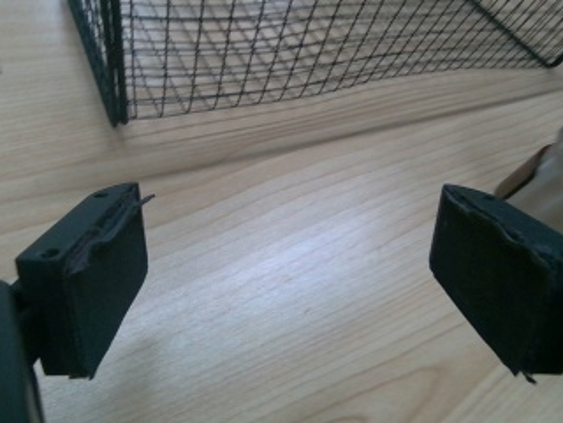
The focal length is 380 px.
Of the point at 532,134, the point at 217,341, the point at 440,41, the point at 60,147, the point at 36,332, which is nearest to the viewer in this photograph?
the point at 36,332

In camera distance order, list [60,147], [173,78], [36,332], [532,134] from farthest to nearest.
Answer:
1. [532,134]
2. [173,78]
3. [60,147]
4. [36,332]

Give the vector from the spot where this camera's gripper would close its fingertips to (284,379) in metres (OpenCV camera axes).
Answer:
(-0.004, 0.058, 0.024)

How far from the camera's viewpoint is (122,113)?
0.541 feet

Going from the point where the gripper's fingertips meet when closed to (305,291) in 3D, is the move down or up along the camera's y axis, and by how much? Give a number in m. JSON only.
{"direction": "down", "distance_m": 0.031}

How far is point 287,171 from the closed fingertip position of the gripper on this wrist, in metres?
0.083

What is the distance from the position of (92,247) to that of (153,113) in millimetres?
132

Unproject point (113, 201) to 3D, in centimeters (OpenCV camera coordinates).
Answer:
(-3.9, -0.2, 8.7)

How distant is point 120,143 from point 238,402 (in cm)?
12.3

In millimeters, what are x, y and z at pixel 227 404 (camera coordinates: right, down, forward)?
(-18, 65, 127)

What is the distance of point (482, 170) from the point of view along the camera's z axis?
0.235 meters

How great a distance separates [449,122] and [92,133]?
215 millimetres

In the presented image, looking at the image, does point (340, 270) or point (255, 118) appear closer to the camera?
point (340, 270)

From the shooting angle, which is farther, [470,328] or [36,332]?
[470,328]

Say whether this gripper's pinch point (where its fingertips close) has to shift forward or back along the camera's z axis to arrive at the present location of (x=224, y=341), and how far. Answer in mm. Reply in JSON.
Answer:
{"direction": "forward", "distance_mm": 26}

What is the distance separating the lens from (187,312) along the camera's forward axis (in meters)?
0.140

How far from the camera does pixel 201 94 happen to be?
0.206 metres

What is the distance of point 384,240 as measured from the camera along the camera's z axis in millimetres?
183

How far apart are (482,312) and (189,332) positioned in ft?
0.313

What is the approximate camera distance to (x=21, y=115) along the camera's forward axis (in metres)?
0.169

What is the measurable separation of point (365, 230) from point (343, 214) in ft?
0.041

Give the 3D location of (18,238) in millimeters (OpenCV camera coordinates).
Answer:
(-99, 10, 139)

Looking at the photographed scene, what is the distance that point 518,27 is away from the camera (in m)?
0.367

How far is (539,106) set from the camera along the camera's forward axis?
301mm

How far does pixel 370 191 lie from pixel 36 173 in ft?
0.509

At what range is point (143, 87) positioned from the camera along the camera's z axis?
198 mm

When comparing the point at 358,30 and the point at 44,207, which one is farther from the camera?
the point at 358,30
